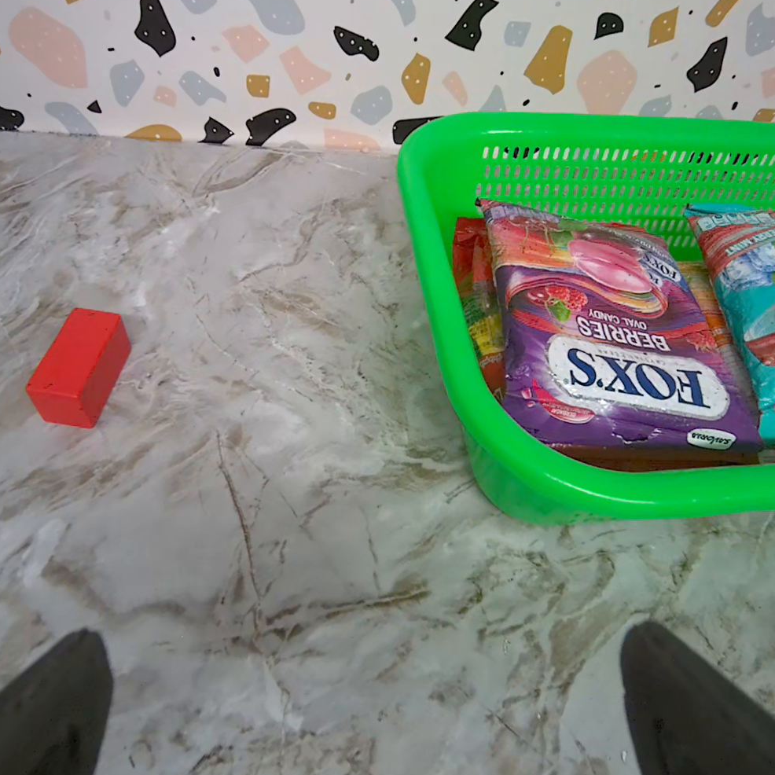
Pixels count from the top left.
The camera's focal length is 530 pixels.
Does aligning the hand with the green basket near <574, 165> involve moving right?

yes

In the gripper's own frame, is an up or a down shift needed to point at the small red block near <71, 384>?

The gripper should go down.

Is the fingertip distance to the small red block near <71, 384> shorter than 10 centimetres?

no

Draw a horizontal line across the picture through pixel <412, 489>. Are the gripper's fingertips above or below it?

In the picture, the gripper's fingertips are below pixel <412, 489>.

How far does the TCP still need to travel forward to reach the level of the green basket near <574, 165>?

311 millimetres more.

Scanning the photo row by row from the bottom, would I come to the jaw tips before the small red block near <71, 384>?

Yes.

